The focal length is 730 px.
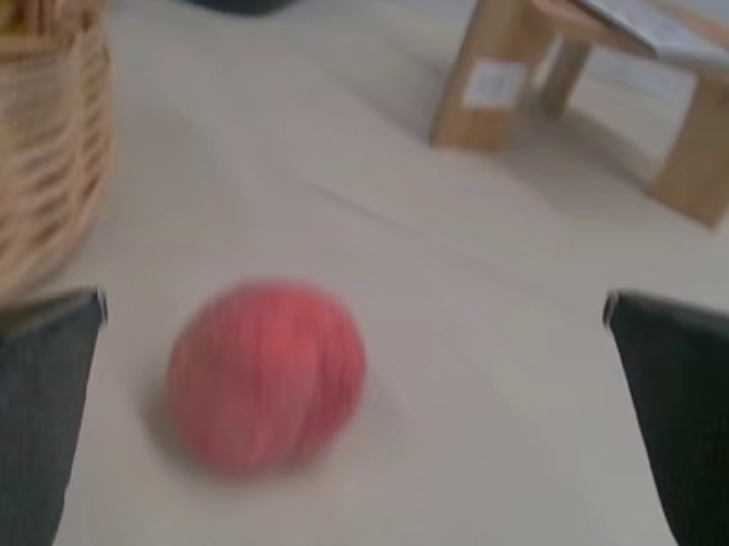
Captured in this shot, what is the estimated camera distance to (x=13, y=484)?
0.226 feet

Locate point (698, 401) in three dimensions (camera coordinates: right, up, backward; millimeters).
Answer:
(36, -14, -83)

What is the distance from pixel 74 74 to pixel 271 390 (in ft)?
0.386

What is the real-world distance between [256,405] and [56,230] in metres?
0.099

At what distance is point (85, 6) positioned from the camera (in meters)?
0.224

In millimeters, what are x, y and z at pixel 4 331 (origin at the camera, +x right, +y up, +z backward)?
(-37, -6, -71)

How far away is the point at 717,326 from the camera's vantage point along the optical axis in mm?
82

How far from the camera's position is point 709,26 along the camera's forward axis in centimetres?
46.7

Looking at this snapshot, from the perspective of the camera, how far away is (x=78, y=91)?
22.9 cm

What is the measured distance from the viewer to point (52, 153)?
22.6 cm

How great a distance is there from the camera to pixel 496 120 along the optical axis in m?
0.463

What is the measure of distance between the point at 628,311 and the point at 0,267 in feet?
0.637

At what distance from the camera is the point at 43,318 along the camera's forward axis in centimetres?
7.9

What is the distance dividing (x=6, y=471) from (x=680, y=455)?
7.3 centimetres

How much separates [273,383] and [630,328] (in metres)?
0.123

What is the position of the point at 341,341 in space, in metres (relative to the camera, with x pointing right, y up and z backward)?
(-0.007, -0.020, -0.220)

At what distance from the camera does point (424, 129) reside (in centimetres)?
48.1
